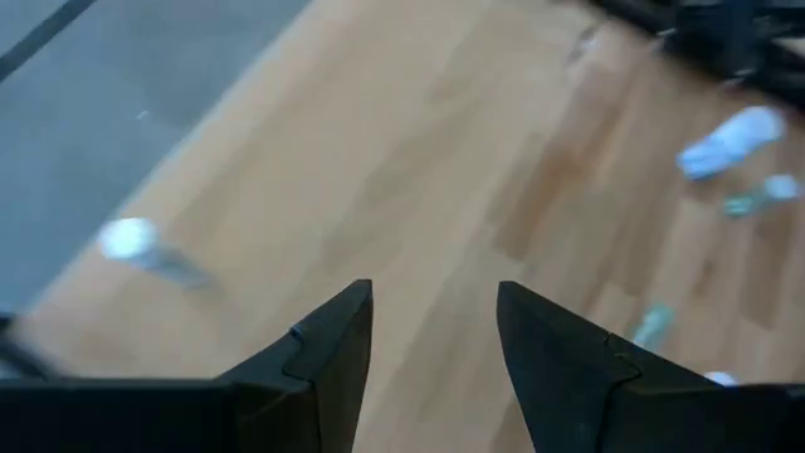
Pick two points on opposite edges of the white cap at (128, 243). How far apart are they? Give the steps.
Real size ≈ 1.8 cm
Endpoints: (128, 219), (128, 259)
Size in pixels = 259 - 219 = 40 px
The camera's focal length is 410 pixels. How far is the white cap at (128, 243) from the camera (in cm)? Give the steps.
Depth = focal length × real size / size in pixels = 410 × 1.8 / 40 = 18.4 cm
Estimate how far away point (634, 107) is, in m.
0.50
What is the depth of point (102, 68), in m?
1.31
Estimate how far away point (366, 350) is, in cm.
9.4
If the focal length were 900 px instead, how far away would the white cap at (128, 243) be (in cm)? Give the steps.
Depth = focal length × real size / size in pixels = 900 × 1.8 / 40 = 40.5 cm
